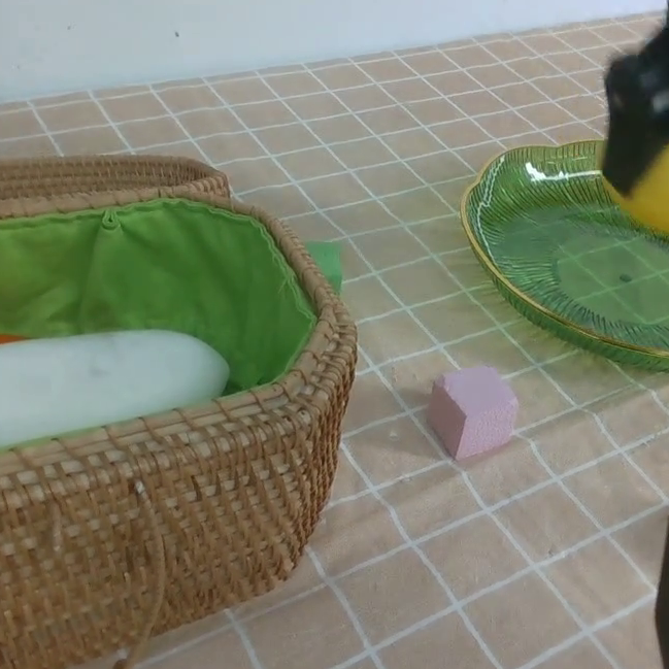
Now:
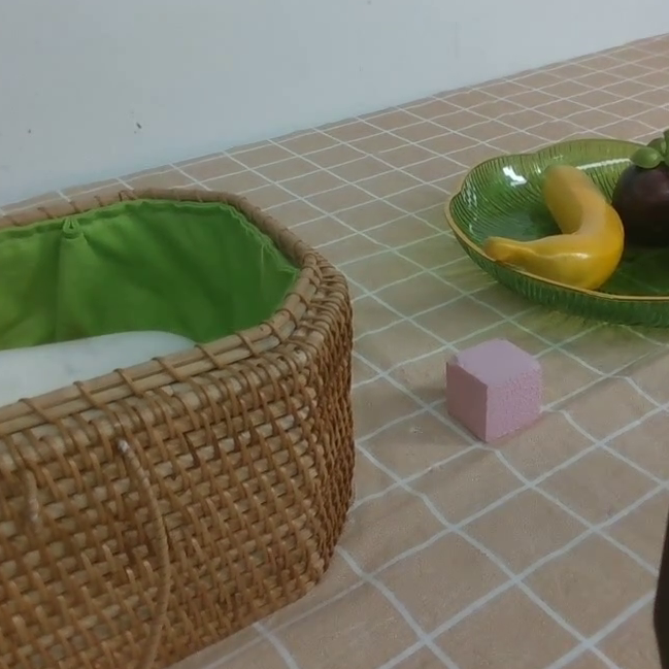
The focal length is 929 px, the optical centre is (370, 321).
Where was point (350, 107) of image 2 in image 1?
[389, 41]
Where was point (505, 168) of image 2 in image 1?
[527, 164]
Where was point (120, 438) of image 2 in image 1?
[137, 480]
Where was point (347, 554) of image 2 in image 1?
[315, 554]
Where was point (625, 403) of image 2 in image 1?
[587, 440]
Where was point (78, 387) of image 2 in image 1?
[106, 431]
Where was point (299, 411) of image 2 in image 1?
[296, 460]
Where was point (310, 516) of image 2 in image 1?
[289, 534]
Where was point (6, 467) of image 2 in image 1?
[37, 498]
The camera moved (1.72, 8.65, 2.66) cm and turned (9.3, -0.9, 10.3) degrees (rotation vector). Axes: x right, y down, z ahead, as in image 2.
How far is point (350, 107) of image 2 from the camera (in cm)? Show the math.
Match in image 1: (389, 41)
Lens distortion: small
Without the rotation = (389, 41) rotated by (-9.3, 0.9, -10.3) degrees = (367, 198)
Disparity in y = 198 − 107 = 91 px
Pixels from centre = 198 − 321 = -123 px
Depth = (focal length × move down − pixels from centre × move ahead) ÷ disparity = (929 × 8.65 − (-123) × 2.66) ÷ 91 = (8035.85 − (-327.18)) ÷ 91 = 8363.03 ÷ 91 = 91.9 cm
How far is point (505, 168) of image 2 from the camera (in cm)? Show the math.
Match in image 1: (527, 164)
Lens distortion: small
Without the rotation = (527, 164) rotated by (-9.3, 0.9, -10.3) degrees = (523, 289)
Disparity in y = 289 − 168 = 121 px
Pixels from centre = 289 − 321 = -32 px
Depth = (focal length × move down − pixels from centre × move ahead) ÷ disparity = (929 × 8.65 − (-32) × 2.66) ÷ 121 = (8035.85 − (-85.12)) ÷ 121 = 8120.97 ÷ 121 = 67.1 cm
